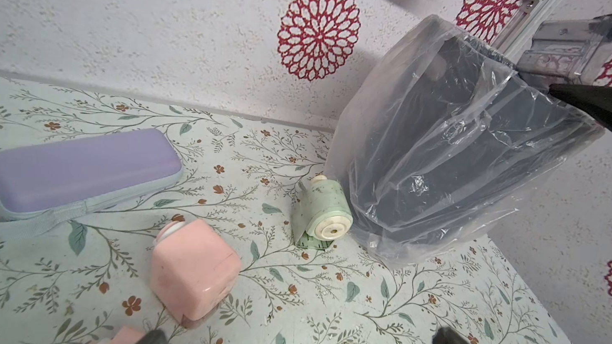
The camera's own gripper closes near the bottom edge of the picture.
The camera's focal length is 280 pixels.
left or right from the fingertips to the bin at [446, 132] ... right
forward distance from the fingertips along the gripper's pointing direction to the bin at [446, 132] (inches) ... 9.3
